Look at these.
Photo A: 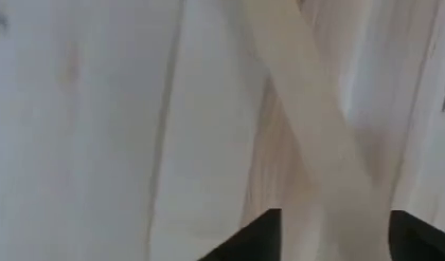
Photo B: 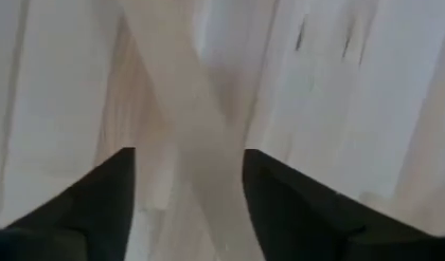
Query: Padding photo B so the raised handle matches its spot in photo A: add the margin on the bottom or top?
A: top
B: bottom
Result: A: top
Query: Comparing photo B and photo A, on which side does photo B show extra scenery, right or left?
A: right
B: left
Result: A: right
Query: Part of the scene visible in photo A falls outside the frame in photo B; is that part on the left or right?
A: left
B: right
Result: A: left
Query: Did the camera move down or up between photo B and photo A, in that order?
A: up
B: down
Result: A: up
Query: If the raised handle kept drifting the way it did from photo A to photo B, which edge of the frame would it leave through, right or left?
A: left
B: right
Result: A: left
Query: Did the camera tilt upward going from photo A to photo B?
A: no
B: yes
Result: A: no
